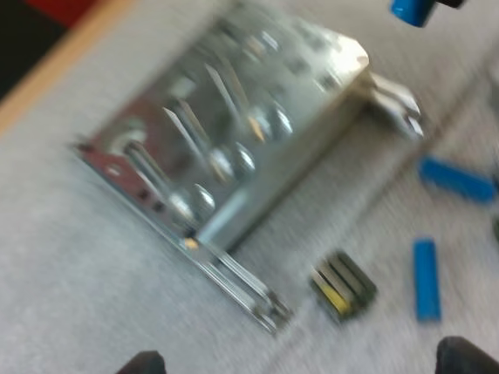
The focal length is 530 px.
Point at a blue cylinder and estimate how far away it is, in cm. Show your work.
Location: (427, 283)
Endpoints: (424, 238), (429, 320)
Size in pixels = sqrt((429 - 424)^2 + (320 - 238)^2) = 82 px
True size ≈ 6.6 cm
Distance from the camera = focal length * true size / size in pixels = 530 * 6.6 / 82 = 42.7 cm
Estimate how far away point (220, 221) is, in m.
0.431
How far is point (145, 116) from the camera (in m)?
0.502
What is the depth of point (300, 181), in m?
0.490
